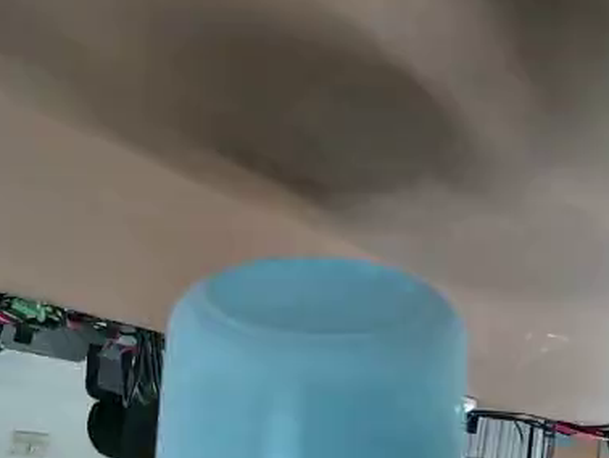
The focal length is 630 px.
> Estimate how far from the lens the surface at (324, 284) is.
Roughly 4.7 inches
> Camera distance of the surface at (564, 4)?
Roughly 2.6 inches
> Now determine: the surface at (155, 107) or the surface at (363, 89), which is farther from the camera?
The surface at (155, 107)
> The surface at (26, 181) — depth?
Roughly 7.0 inches
